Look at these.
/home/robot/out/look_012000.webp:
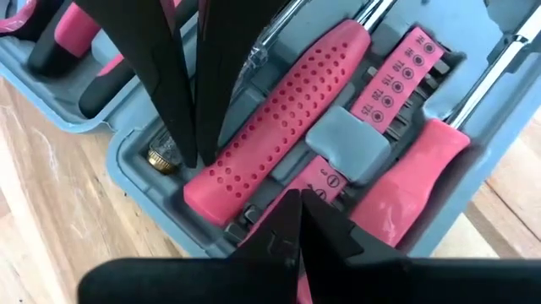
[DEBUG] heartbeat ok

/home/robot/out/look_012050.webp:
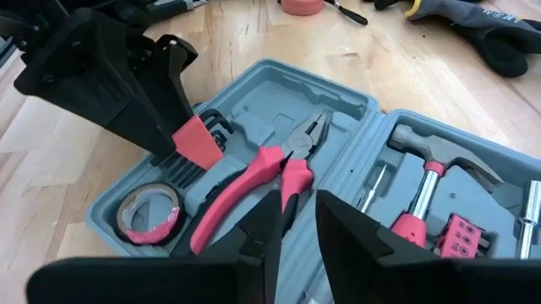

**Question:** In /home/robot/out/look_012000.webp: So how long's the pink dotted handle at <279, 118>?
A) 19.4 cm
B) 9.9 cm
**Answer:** B

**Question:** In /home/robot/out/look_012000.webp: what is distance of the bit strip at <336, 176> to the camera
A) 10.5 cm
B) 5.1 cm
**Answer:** A

